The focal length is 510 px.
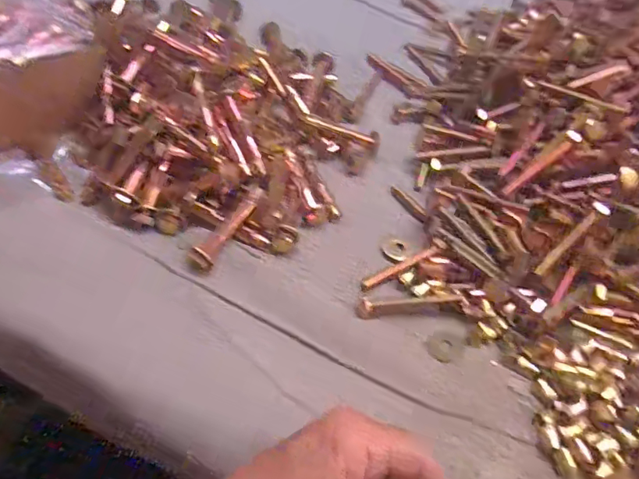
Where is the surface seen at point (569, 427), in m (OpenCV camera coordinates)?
(0.129, 0.097, 0.268)

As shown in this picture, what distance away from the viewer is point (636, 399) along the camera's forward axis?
10.81 inches

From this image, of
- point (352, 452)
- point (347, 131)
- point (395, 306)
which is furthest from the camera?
point (347, 131)

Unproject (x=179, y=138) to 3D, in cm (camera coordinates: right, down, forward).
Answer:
(-9.2, -6.6, 33.5)

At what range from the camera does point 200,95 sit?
13.61 inches

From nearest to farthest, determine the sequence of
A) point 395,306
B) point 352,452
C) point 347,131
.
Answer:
point 352,452, point 395,306, point 347,131

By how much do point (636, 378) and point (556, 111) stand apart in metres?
0.192

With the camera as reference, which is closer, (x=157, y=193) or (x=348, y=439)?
(x=348, y=439)

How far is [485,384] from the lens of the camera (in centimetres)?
29.0

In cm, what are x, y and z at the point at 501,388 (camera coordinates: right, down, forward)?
(10.1, 8.2, 28.7)

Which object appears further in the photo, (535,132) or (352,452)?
(535,132)

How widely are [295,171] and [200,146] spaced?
0.068 m

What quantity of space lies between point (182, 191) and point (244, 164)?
1.85 inches

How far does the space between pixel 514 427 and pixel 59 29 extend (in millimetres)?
388

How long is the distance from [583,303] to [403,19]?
0.354 metres

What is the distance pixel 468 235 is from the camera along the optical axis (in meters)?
0.337

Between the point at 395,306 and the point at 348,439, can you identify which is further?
the point at 395,306

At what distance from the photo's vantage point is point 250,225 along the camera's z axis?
1.102ft

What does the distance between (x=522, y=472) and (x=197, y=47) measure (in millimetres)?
347

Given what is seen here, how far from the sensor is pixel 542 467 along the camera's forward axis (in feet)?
0.849

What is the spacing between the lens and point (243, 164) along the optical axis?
355 millimetres

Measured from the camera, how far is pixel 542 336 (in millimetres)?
296

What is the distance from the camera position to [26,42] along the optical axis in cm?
34.1
